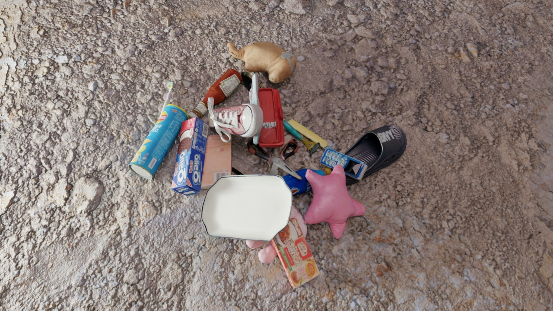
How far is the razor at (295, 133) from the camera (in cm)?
115.7
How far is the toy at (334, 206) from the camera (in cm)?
102.8
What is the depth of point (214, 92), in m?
1.155
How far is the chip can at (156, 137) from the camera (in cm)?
108.7
